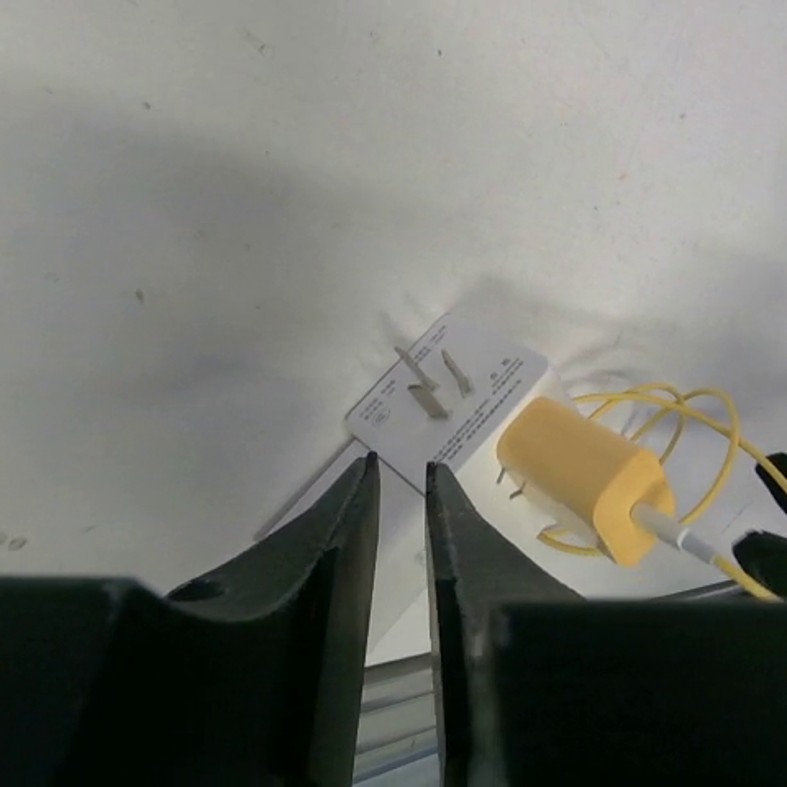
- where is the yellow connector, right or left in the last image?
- Right
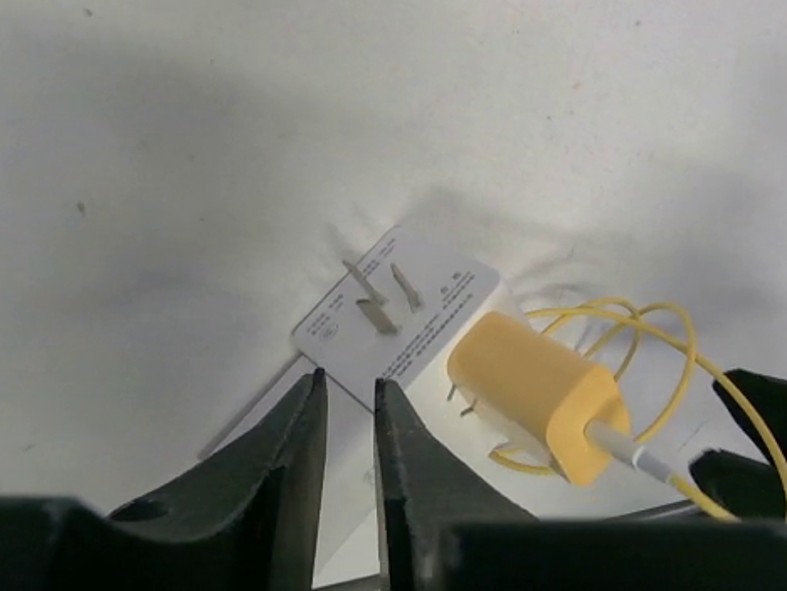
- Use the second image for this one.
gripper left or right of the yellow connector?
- Left
